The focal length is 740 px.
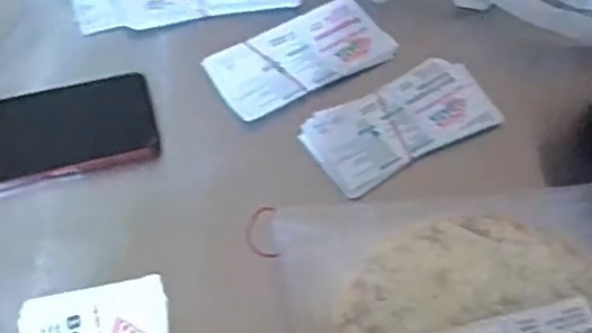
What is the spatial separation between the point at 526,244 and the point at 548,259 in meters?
0.016

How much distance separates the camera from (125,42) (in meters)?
0.620

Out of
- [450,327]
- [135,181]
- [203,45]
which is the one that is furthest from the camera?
[203,45]

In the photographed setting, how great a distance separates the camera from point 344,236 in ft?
1.687

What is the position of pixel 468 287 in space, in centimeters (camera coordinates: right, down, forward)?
(10.9, 7.6, 47.4)

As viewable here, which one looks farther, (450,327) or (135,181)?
(135,181)

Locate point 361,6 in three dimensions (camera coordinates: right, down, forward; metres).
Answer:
(0.060, -0.148, 0.672)

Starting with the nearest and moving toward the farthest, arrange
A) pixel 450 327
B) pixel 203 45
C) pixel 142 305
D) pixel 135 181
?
pixel 142 305 < pixel 450 327 < pixel 135 181 < pixel 203 45

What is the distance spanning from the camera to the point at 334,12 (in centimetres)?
65.0

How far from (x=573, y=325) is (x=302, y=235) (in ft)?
0.599

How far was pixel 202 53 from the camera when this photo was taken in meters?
0.617

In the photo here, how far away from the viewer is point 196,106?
1.944 feet

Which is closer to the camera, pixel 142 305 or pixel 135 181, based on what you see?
pixel 142 305

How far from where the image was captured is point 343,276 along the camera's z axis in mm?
492

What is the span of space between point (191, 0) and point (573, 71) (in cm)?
34.0

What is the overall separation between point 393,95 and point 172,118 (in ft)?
0.602

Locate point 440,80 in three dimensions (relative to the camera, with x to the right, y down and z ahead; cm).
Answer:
(12.1, -7.3, 62.0)

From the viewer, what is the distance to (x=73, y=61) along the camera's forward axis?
60.4 centimetres

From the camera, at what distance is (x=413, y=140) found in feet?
1.926

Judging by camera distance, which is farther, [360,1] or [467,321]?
[360,1]

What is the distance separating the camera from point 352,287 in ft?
1.589

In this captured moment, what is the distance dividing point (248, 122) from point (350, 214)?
120 millimetres

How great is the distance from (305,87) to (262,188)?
103mm
